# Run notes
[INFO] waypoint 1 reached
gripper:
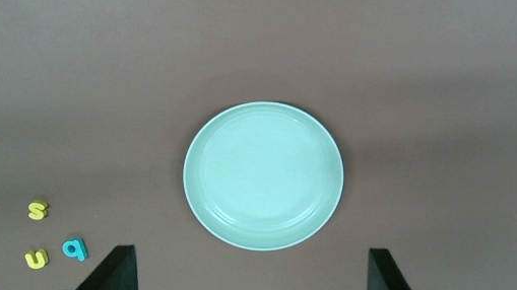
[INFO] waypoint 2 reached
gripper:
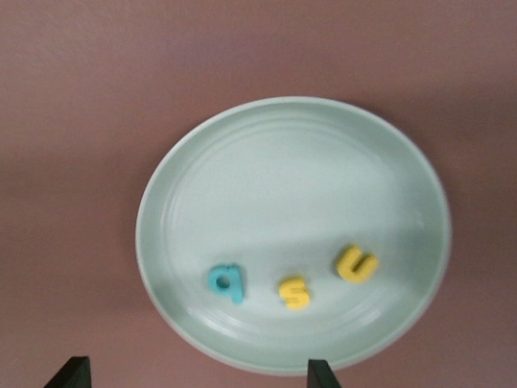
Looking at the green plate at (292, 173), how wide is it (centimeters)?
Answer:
My estimate is 19.9 cm.
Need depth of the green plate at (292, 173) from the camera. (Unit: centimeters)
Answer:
It's roughly 23.9 cm from the lens.
